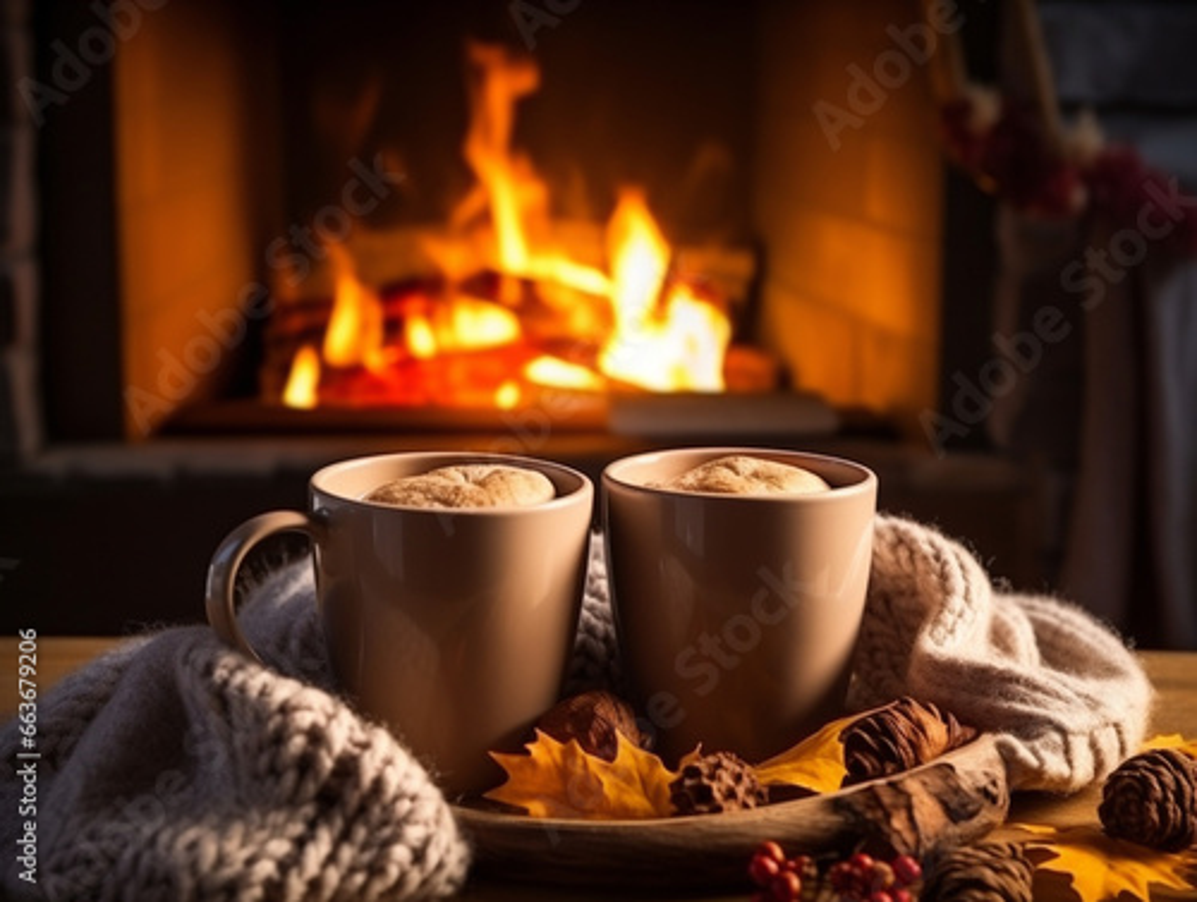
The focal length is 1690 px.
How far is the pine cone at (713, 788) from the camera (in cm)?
62.2
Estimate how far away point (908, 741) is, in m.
0.656
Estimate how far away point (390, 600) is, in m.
0.663
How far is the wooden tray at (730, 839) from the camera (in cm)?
60.1
